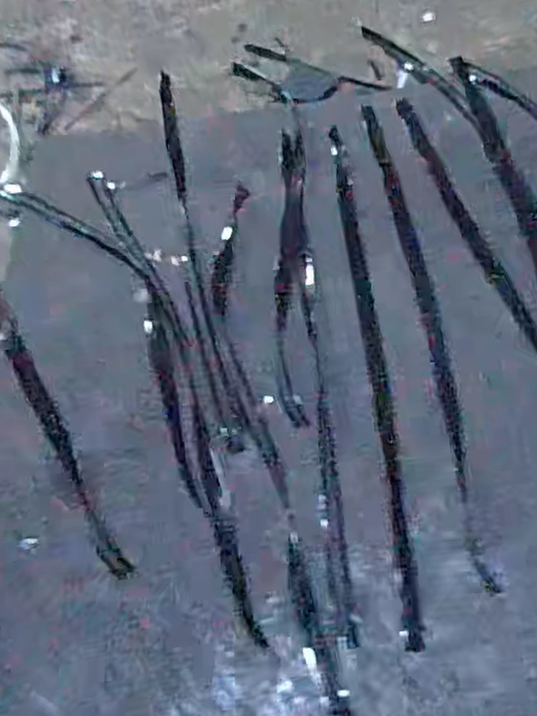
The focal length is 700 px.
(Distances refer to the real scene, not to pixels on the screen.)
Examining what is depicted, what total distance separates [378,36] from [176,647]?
2.203 ft

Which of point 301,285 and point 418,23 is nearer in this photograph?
point 301,285

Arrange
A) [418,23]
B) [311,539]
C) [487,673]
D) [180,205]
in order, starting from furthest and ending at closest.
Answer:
[418,23], [180,205], [311,539], [487,673]

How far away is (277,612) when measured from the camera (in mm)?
523

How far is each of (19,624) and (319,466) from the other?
237 millimetres

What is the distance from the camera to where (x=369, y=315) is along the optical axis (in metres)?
0.61

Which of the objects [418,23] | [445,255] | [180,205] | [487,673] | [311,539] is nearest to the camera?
[487,673]

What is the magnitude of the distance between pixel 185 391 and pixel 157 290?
0.11 meters

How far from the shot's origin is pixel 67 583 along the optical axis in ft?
1.77

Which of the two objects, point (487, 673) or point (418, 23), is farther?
point (418, 23)

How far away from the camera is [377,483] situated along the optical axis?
539 millimetres

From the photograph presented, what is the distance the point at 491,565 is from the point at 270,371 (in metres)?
0.23

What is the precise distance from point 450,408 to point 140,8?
67.5 cm

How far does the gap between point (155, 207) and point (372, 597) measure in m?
0.42

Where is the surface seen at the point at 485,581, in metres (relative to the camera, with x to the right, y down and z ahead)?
(0.160, 0.163, 0.509)

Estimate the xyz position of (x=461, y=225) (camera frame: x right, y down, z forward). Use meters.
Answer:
(0.181, -0.124, 0.636)

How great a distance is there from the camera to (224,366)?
0.60 meters

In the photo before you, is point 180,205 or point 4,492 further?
point 180,205

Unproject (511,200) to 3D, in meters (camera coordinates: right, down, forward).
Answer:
(0.231, -0.149, 0.637)

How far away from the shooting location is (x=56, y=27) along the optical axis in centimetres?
91.4

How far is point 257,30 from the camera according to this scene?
2.735ft

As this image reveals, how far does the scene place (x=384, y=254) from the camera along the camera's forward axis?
0.64 meters

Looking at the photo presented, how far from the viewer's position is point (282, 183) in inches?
27.32
